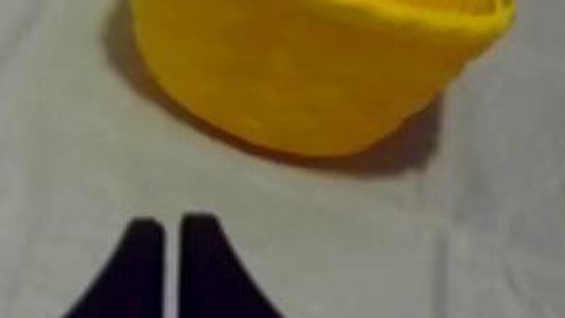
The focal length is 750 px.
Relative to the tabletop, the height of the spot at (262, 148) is 0.0 cm.
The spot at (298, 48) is 7.5 cm above the tabletop.
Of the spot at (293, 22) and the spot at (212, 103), the spot at (212, 103) is lower.
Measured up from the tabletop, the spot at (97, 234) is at 0.0 cm.
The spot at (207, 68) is 4.2 cm above the tabletop.
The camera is 26.5 cm above the tabletop.
